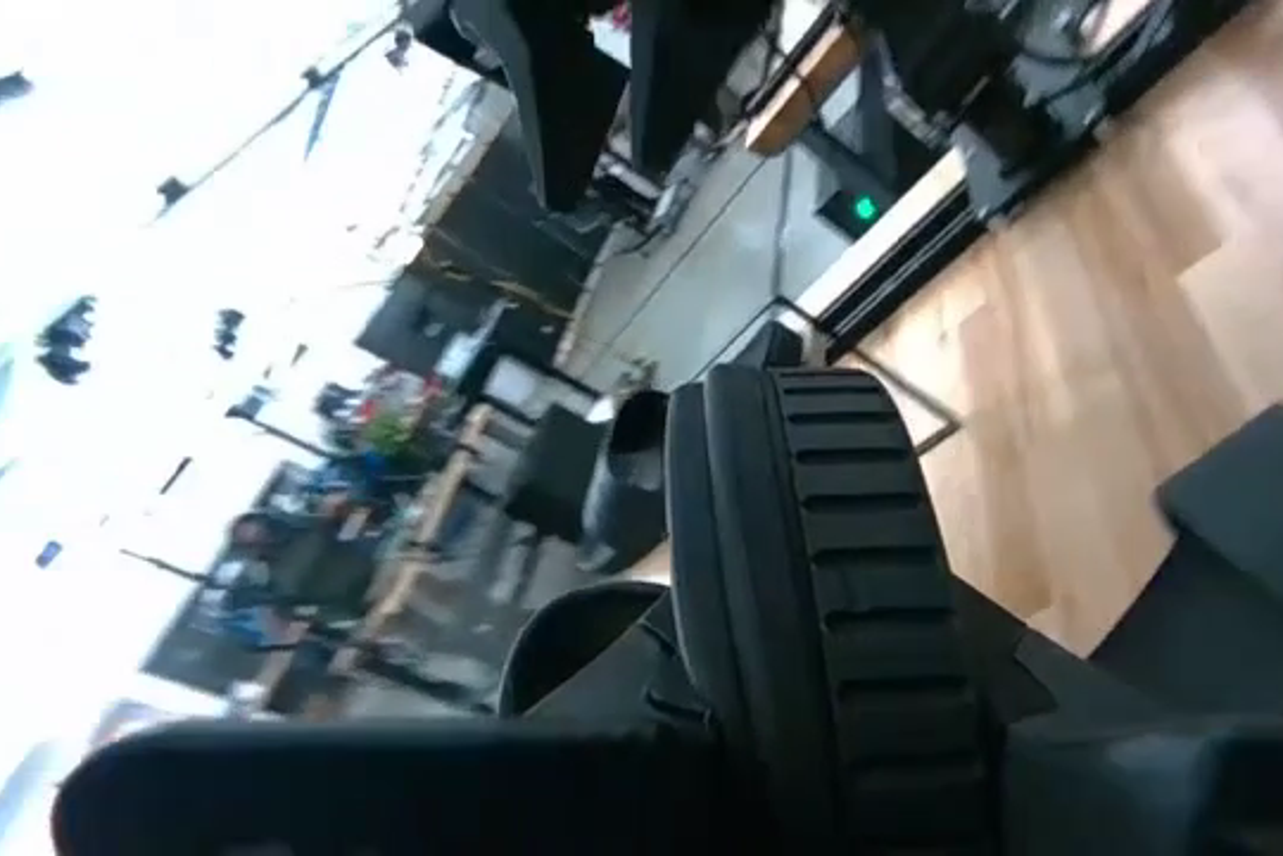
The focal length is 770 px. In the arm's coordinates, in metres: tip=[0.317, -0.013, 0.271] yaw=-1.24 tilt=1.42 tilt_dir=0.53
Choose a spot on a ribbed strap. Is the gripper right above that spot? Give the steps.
Ribbed strap: pixel (816, 571)
Where the gripper would land: below the image
Gap right in the image ≈ 0.019 m
Gap up in the image ≈ -0.029 m, after correcting for the viewing angle (in raw pixels, the point is above the landing spot)
Image right, in the arm's axes = (cos(yaw), sin(yaw)) = (cos(-1.24), sin(-1.24)) = (0.325, -0.946)
Image up, in the arm's axes = (-sin(yaw), cos(yaw)) = (0.946, 0.325)
Move = gap right × image right + gap up × image up = 0.019 × (0.325, -0.946) + (-0.029) × (0.946, 0.325) = (-0.021, -0.027) m
Goal = tip + move = (0.317, -0.013) + (-0.021, -0.027) = (0.296, -0.040) m
Distance to move = √((-0.021)² + (-0.027)²) = 0.034 m
Lined up (within 0.02 m)? 0.034 ≥ 0.02, so no
